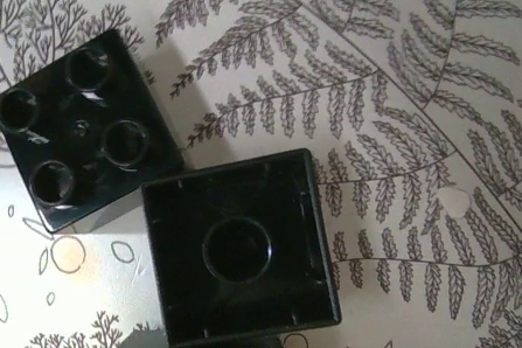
Someone wants to drag the studs-up brick at (88, 132) to the upside-down brick at (237, 246). Do they drag it right or left in the picture? Answer: Right.
Is the upside-down brick at (237, 246) narrow enough to fit between gripper fingers opened all the way to 20 mm? True or false? Answer: False.
Which direction on screen, down or up, brings the studs-up brick at (88, 132) to the upside-down brick at (237, 246)? Answer: Down.
